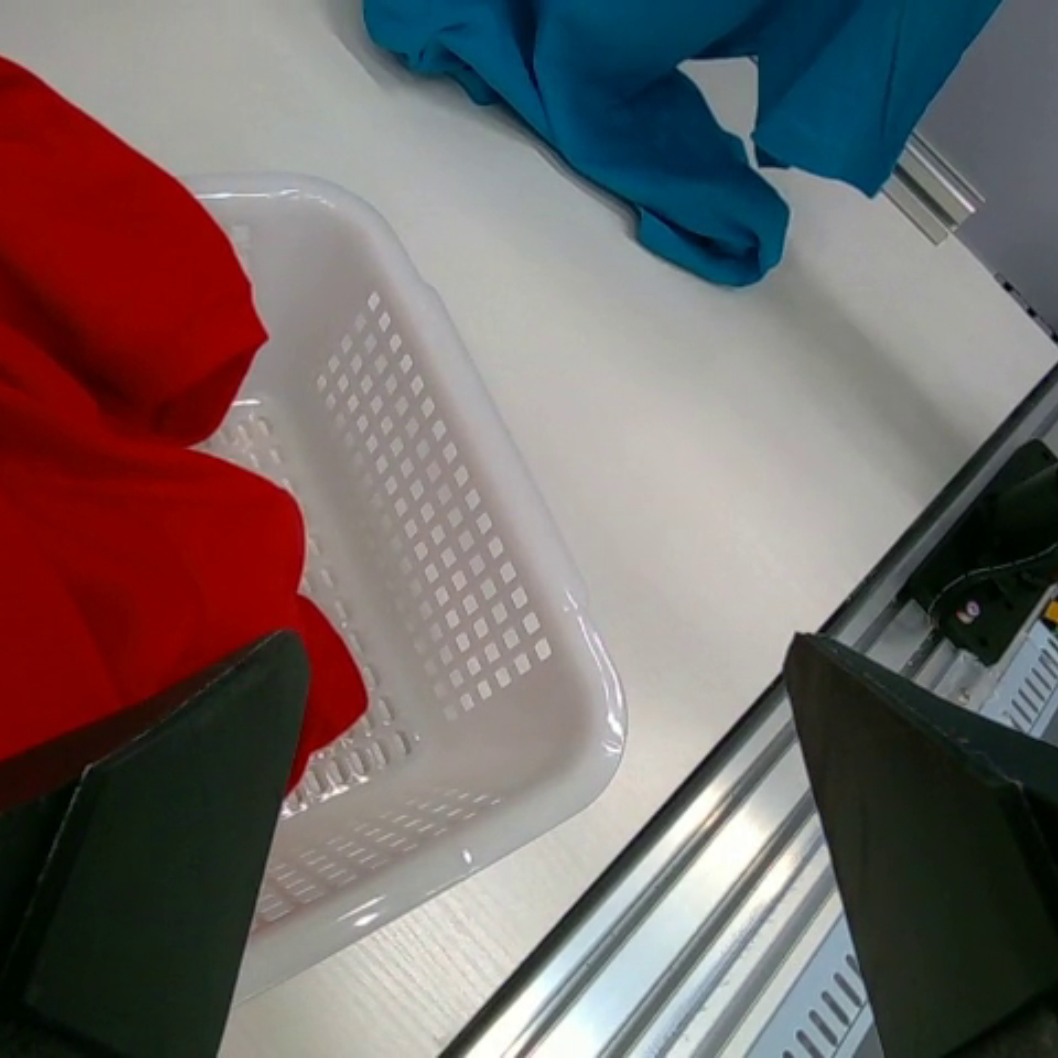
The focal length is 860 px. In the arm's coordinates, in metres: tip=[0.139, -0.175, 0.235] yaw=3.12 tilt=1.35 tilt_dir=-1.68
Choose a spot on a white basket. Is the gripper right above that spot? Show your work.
White basket: at (439, 571)
Spot straight below the gripper: (342, 821)
Offset right in the picture ≈ 0.021 m
Offset up in the picture ≈ 0.092 m
Picture right, in the arm's axes = (cos(yaw), sin(yaw)) = (cos(3.12), sin(3.12)) = (-1.000, 0.022)
Picture up, in the arm's axes = (-sin(yaw), cos(yaw)) = (-0.022, -1.000)
Move = offset right * picture right + offset up * picture up = 0.021 * (-1.000, 0.022) + 0.092 * (-0.022, -1.000) = (-0.023, -0.092) m
New position = tip + move = (0.139, -0.175) + (-0.023, -0.092) = (0.116, -0.267) m
Distance to move = sqrt((-0.023)^2 + (-0.092)^2) = 0.095 m
Lined up (within 0.02 m)? 0.095 >= 0.02, so no
